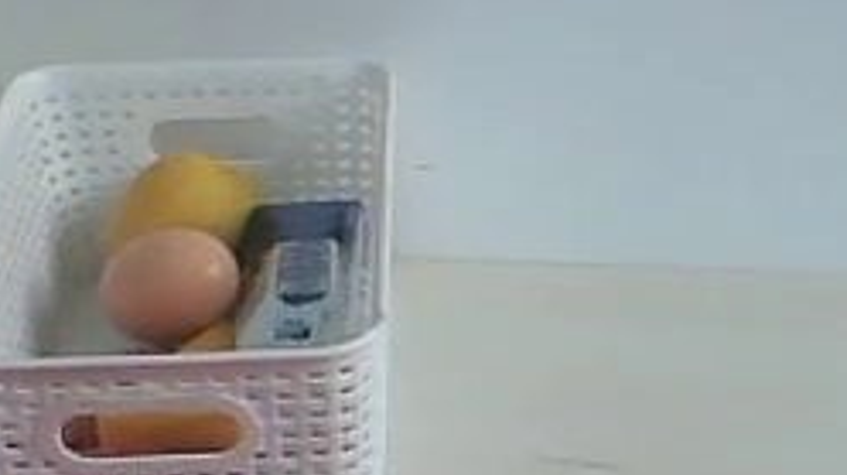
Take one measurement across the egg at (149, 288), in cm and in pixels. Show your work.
True size ≈ 5.1 cm
Opposite edges: (100, 288), (237, 288)
Size in pixels = 237 - 100 = 137 px
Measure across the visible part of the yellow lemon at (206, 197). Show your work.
True size ≈ 5.1 cm
Opposite edges: (119, 200), (256, 196)
Size in pixels = sqrt((256 - 119)^2 + (200 - 196)^2) = 137 px
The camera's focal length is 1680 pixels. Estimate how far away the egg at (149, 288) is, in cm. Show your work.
Distance from the camera = focal length * true size / size in pixels = 1680 * 5.1 / 137 = 62.5 cm
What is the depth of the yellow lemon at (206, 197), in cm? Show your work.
Distance from the camera = focal length * true size / size in pixels = 1680 * 5.1 / 137 = 62.5 cm
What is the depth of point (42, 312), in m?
0.644
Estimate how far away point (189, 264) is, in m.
0.605
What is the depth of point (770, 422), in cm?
61.3
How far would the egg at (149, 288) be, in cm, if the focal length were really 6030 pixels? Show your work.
Distance from the camera = focal length * true size / size in pixels = 6030 * 5.1 / 137 = 224.5 cm
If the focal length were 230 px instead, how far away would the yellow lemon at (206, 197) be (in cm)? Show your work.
Distance from the camera = focal length * true size / size in pixels = 230 * 5.1 / 137 = 8.6 cm
